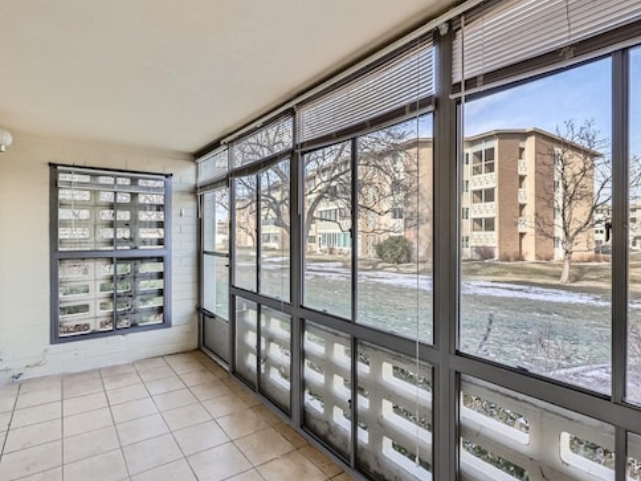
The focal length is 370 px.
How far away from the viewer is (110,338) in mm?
3936

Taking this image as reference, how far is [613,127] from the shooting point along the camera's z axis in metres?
1.36

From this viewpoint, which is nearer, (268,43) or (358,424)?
(268,43)

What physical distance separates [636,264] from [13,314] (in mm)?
4654

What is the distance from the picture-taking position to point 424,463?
1972mm

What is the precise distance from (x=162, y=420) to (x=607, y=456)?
2758 mm

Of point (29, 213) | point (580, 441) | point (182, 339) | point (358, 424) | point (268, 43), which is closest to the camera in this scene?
point (580, 441)

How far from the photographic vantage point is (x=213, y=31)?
1.79 metres

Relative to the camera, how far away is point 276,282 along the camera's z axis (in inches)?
122

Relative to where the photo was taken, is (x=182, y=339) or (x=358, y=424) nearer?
(x=358, y=424)

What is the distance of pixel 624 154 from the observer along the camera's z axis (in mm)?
1342

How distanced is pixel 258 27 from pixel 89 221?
3159 mm

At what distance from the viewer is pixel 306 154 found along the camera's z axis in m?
2.72

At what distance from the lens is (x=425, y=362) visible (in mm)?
1921

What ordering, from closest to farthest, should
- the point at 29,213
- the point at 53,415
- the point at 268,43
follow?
1. the point at 268,43
2. the point at 53,415
3. the point at 29,213

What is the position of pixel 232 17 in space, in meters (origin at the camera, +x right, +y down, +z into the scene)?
(-0.42, -1.05, 1.69)

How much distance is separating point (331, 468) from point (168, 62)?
2720 millimetres

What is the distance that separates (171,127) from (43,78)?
1.23 m

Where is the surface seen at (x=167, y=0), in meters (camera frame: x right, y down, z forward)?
(-0.67, -1.05, 1.53)

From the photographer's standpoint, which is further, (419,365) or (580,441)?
(419,365)

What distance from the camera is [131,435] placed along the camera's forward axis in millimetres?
2605

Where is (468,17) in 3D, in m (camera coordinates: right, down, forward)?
(0.64, -0.99, 1.69)

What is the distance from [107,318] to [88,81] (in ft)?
8.84
